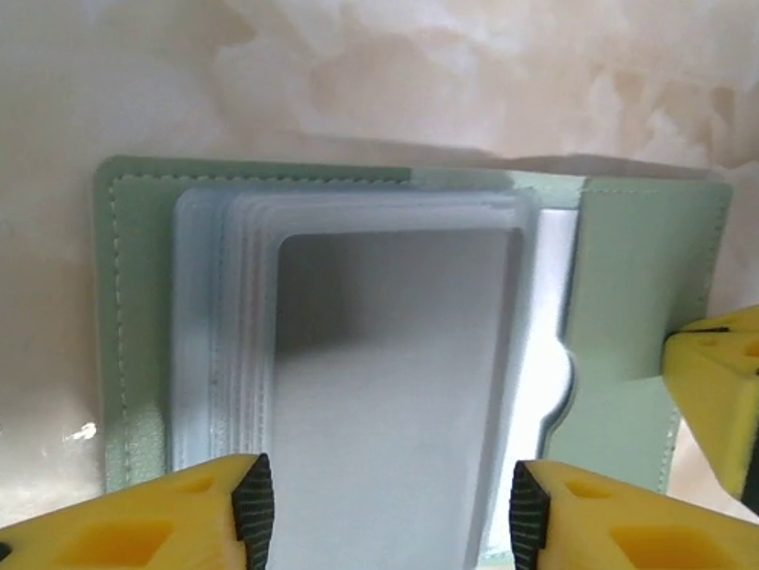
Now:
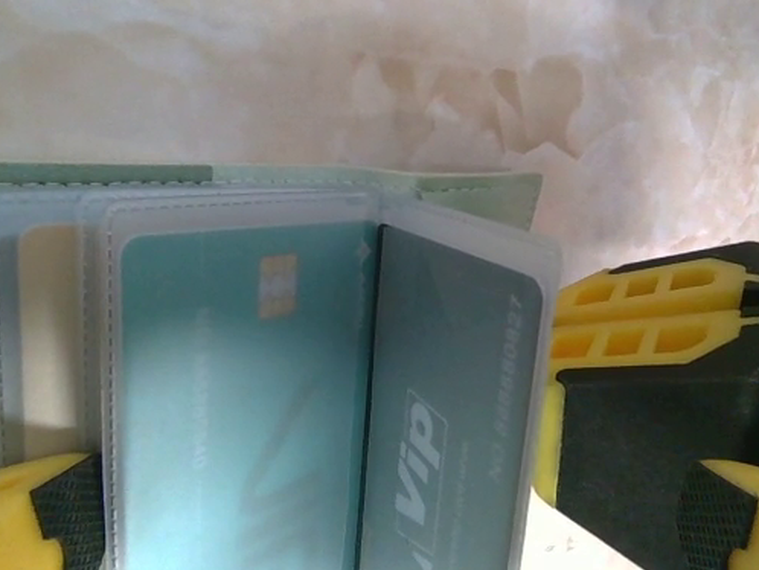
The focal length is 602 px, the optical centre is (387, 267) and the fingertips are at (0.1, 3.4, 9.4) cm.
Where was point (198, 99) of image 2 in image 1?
[470, 94]
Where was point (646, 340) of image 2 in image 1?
out of view
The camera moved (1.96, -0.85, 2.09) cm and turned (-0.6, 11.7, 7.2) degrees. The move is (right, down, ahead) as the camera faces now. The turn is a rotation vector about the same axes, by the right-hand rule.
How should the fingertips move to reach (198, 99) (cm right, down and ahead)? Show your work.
In image 1: (470, 94)
Lens distortion: small
With the camera's turn undone = (470, 94) rotated by (0.6, -11.7, -7.2) degrees = (324, 86)
Parallax in x = 324 - 198 = 126 px
Pixels from centre = 324 - 387 = -63 px
Depth = (focal length · move right - pixels from centre · move ahead) / parallax = (602 · 1.96 - (-63) · 2.09) / 126 = (1179.92 - (-131.67)) / 126 = 1311.59 / 126 = 10.4 cm
Right of the camera = (x - centre x) · depth / focal length = (198 - 387) · 10.4 / 602 = -3.3 cm
Down from the camera = (y - centre y) · depth / focal length = (99 - 267) · 10.4 / 602 = -2.9 cm
Offset = (right, down, depth) - fingertips = (-3.3, -2.9, 10.4) - (0.1, 3.4, 9.4) = (-3.4, -6.3, 1.0) cm
Is that point where the fingertips would close? no
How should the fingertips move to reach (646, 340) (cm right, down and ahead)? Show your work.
In image 1: out of view, so can't triangulate
Depth ≈ 12.5 cm
Right of the camera = (x - centre x) · depth / focal length = (646 - 387) · 12.5 / 602 = 5.4 cm
Down from the camera = (y - centre y) · depth / focal length = (340 - 267) · 12.5 / 602 = 1.5 cm
Offset = (right, down, depth) - fingertips = (5.4, 1.5, 12.5) - (0.1, 3.4, 9.4) = (5.3, -1.9, 3.1) cm
Is that point where the fingertips would close? no
